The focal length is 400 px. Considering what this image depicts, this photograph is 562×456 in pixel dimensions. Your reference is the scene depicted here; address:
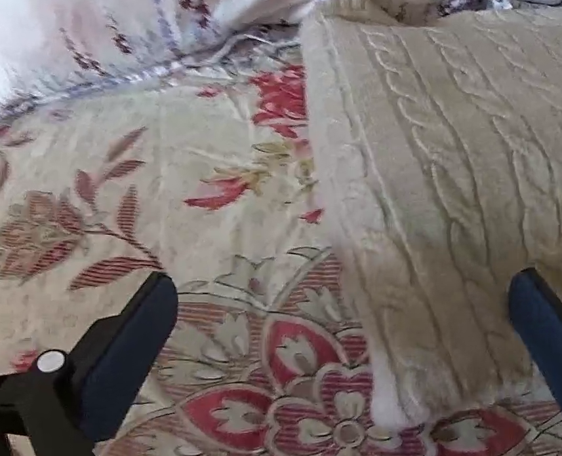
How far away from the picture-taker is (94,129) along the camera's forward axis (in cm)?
26.7

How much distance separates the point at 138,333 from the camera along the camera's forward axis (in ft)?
0.315

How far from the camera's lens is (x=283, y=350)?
0.478 feet

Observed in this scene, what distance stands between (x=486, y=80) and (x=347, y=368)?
12.5 centimetres

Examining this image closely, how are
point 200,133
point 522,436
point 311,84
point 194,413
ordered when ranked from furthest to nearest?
point 200,133, point 311,84, point 194,413, point 522,436

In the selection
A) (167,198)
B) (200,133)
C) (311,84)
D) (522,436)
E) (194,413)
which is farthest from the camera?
(200,133)

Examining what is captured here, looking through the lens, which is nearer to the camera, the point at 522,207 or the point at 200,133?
the point at 522,207

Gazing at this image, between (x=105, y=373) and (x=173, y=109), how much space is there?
0.703 feet

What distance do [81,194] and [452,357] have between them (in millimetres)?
217

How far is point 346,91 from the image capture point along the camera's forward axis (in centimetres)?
15.1

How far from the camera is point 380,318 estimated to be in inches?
4.20

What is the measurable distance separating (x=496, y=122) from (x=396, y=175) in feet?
0.138

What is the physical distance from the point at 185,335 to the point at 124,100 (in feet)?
0.657

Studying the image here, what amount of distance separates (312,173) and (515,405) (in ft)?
0.458

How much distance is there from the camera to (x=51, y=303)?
6.97 inches

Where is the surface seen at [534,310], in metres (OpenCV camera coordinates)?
(0.062, 0.023, 0.086)

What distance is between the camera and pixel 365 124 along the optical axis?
134 mm

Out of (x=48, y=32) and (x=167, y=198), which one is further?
(x=48, y=32)

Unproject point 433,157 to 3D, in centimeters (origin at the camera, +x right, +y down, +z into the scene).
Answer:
(4.7, -2.1, 11.7)

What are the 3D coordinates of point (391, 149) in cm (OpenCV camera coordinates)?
(3.5, -2.5, 12.3)

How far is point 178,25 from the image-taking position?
249mm

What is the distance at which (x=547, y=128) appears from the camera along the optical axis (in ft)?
0.377

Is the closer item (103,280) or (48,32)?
(103,280)
